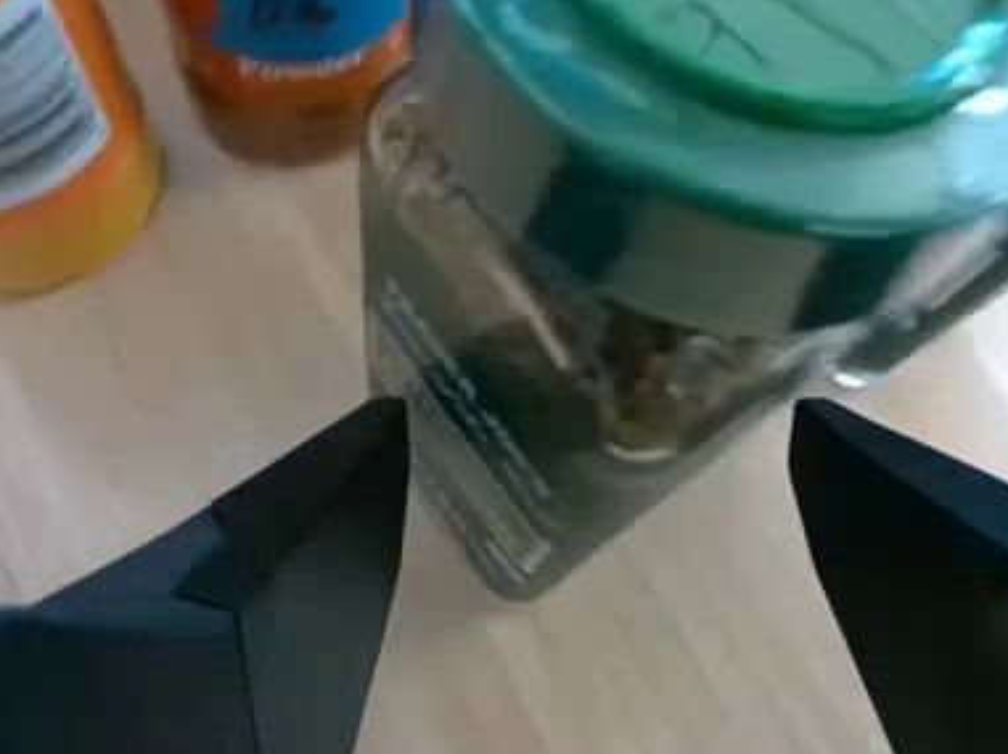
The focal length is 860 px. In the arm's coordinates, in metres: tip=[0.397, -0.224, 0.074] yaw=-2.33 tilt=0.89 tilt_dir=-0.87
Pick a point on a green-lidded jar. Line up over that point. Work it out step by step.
Green-lidded jar: at (747, 154)
Going straight down, the gripper lands at: (603, 433)
Gap right in the image ≈ -0.007 m (measured parallel to the ground, though from here the point appears right of the landing spot)
Gap up in the image ≈ -0.006 m (measured parallel to the ground, though from here the point appears above the landing spot)
Image right, in the arm's axes = (cos(yaw), sin(yaw)) = (cos(-2.33), sin(-2.33)) = (-0.688, -0.725)
Image up, in the arm's axes = (-sin(yaw), cos(yaw)) = (0.725, -0.688)
Move = gap right × image right + gap up × image up = -0.007 × (-0.688, -0.725) + (-0.006) × (0.725, -0.688) = (0.000, 0.009) m
Target = tip + move = (0.397, -0.224) + (0.000, 0.009) = (0.397, -0.215) m
Length of the move = √(0.000² + 0.009²) = 0.009 m
Already lined up (within 0.02 m)? 0.009 < 0.02, so yes
